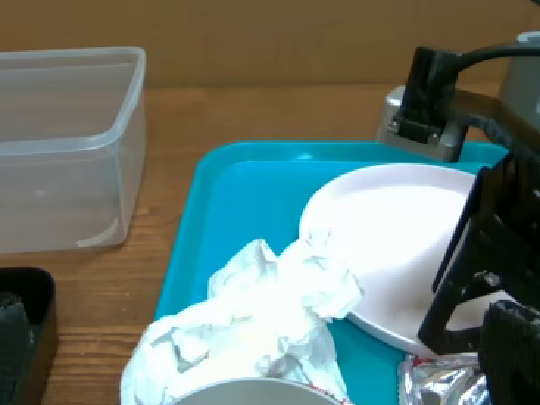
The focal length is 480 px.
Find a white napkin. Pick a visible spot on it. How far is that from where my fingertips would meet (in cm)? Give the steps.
Where the fingertips would meet: at (252, 319), depth ~ 9.5 cm
White napkin: at (252, 333), depth ~ 23.8 cm
Ahead = object depth - fingertip depth = 23.8 - 9.5 = 14.3 cm
Right of the fingertips ~ -0.1 cm
Down from the fingertips ~ 5.8 cm
Distance = sqrt(ahead**2 + right**2 + down**2) = sqrt(14.3**2 + (-0.1)**2 + 5.8**2) = 15.4 cm
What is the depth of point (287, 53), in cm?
60.9
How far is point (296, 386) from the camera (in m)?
0.204
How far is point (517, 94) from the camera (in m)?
0.454
